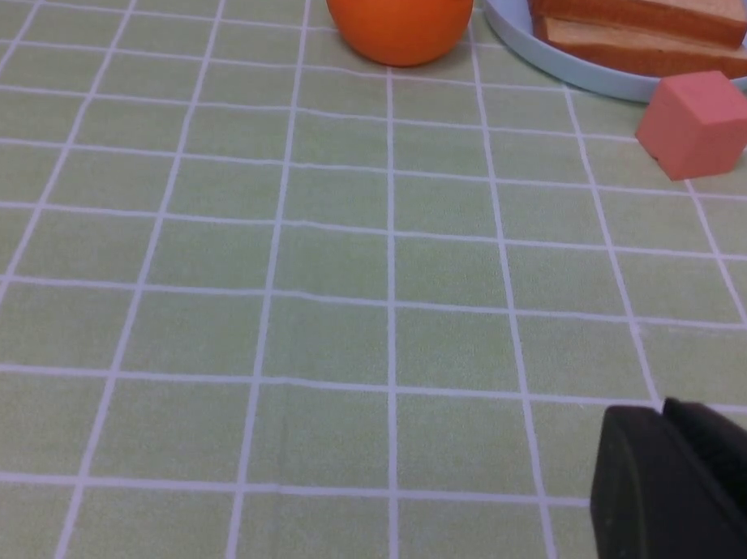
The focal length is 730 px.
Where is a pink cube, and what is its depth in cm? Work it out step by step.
Location: (698, 123)
Edge pixels: (658, 86), (735, 165)
Size in the image = √((735 - 658)² + (165 - 86)²) = 110 px
True size ≈ 5.4 cm
Depth = focal length · true size / size in the image = 730 · 5.4 / 110 = 35.8 cm
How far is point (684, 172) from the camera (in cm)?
34.5
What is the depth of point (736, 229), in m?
0.327
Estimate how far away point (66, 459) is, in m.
0.222
